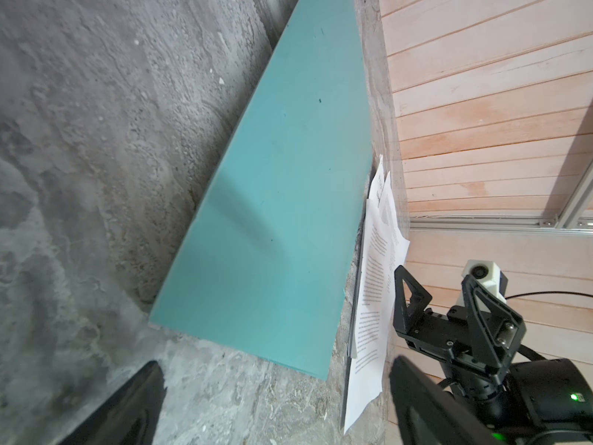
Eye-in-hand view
Q1. Give the depth of the spot at column 363, row 362 relative to the camera. Answer in a sentence.
A1. The camera is separated from the spot at column 363, row 362 by 0.40 m.

Q2. How do the spot at column 56, row 99 and the spot at column 155, row 206 compare, which is closer to the camera? Answer in a sentence.
A2. Depth-wise, of the spot at column 56, row 99 and the spot at column 155, row 206, the nearer is the spot at column 56, row 99.

Q3. From where this photo was taken, how far away is the spot at column 209, row 43? Answer in a sentence.
A3. From the viewpoint of this photo, the spot at column 209, row 43 is 0.13 m away.

Q4. Is the spot at column 231, row 131 in front of the spot at column 68, row 408, as seen from the camera? Answer yes or no.
A4. no

Q5. Estimate, in the real 3D scene, the distance from the spot at column 49, row 379 to the spot at column 56, row 99. Answer in a sentence.
A5. The 3D distance between the spot at column 49, row 379 and the spot at column 56, row 99 comes to 0.08 m.

Q6. Estimate the camera's range to the spot at column 49, row 379. Answer in a sentence.
A6. The camera is separated from the spot at column 49, row 379 by 0.07 m.

Q7. For the log: distance between the spot at column 231, row 131 and the spot at column 155, row 206? Answer in a sentence.
A7. The estimated distance from the spot at column 155, row 206 to the spot at column 231, row 131 is 0.06 m.

